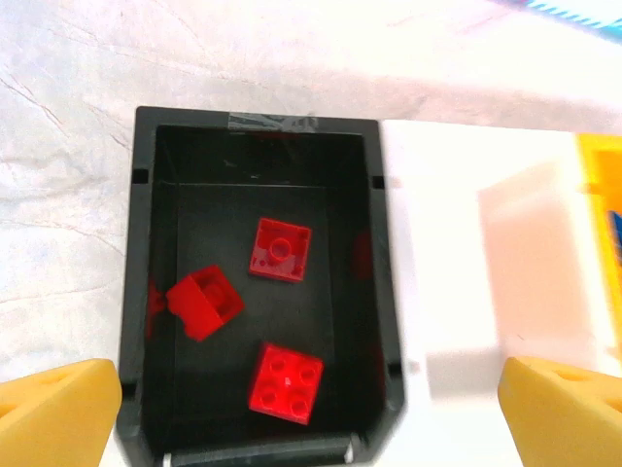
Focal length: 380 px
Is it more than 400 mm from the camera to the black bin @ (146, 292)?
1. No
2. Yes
1.
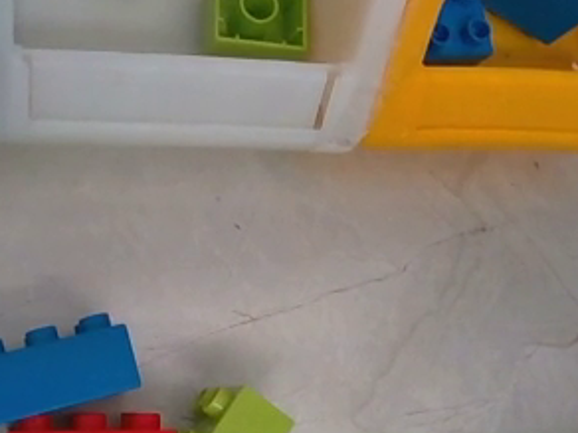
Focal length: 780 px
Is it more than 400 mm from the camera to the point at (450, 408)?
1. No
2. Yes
1.
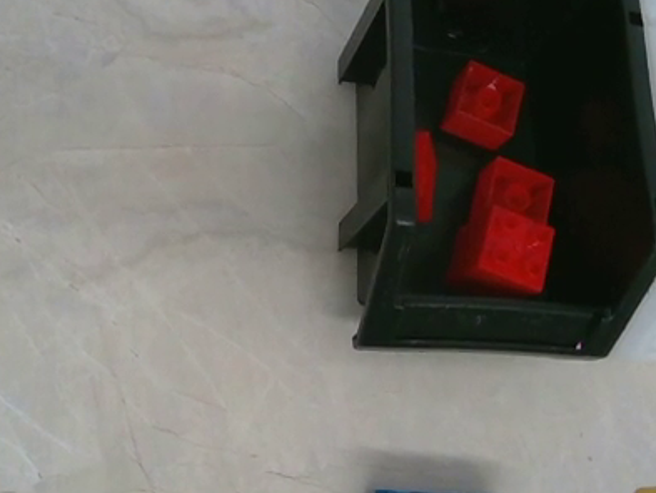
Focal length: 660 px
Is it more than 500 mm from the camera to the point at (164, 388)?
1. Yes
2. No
2.
